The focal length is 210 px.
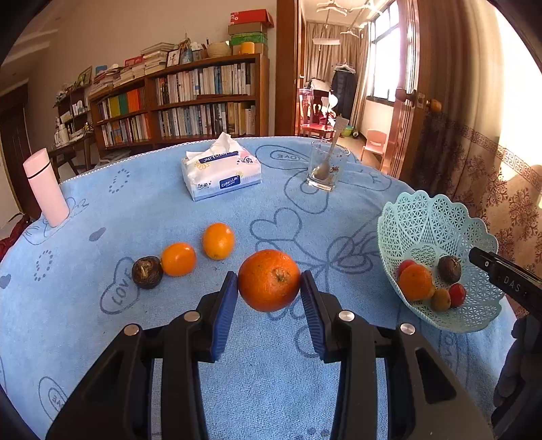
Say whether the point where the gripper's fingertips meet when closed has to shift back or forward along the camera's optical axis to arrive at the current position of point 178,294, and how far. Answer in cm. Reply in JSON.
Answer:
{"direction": "forward", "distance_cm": 6.7}

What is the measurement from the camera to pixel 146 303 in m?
0.184

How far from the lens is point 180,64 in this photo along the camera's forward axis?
0.951m

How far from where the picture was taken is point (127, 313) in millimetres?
169

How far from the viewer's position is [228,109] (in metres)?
1.137

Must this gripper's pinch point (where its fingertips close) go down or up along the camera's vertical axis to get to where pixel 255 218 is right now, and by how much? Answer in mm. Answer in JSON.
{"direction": "up", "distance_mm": 42}

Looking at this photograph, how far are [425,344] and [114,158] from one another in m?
2.112

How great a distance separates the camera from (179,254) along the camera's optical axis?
8.06 inches

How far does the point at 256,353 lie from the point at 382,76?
440.8 cm

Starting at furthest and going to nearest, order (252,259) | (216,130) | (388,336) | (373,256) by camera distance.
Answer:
(216,130) > (373,256) > (252,259) > (388,336)

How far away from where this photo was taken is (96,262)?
8.26 inches

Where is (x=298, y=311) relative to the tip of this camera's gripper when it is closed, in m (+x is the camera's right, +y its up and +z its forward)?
(0.029, -0.052, 0.058)

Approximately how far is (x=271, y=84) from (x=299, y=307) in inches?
53.92

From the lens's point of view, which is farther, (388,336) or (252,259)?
(252,259)

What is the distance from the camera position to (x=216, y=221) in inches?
11.13

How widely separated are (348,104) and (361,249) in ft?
15.198

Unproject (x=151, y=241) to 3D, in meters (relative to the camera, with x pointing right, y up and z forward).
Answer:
(-0.158, -0.024, 0.249)

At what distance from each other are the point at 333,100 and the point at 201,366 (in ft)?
10.386

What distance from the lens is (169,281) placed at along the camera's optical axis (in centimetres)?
20.8

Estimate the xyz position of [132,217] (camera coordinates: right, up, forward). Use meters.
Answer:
(-0.220, 0.010, 0.286)

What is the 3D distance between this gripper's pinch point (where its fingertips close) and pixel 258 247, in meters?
0.123

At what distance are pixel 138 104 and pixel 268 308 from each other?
1.781 meters

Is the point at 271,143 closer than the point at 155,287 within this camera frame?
No

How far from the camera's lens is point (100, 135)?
4.409 ft

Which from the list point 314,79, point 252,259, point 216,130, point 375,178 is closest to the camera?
point 252,259

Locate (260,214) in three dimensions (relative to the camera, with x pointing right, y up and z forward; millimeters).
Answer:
(-12, 12, 297)

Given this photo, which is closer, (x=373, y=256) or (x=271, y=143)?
(x=373, y=256)
